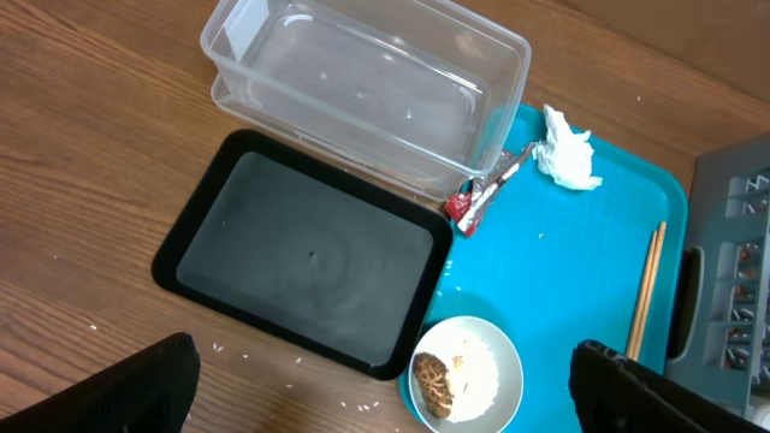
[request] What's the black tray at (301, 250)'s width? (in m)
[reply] 0.193
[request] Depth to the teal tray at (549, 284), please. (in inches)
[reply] 18.8
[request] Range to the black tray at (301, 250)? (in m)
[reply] 0.431
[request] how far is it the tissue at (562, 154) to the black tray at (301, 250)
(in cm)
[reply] 33.9
